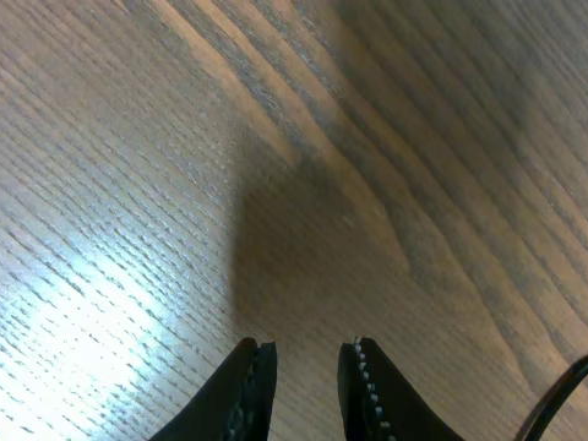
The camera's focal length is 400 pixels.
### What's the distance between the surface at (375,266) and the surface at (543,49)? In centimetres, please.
approx 11.0 centimetres

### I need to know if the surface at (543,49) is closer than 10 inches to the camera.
Yes

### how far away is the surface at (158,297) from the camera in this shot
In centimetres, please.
About 14.1 centimetres.

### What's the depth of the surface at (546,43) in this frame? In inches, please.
Close to 6.1 inches.

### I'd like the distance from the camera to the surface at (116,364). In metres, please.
0.140 metres.

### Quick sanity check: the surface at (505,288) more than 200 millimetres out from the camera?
No

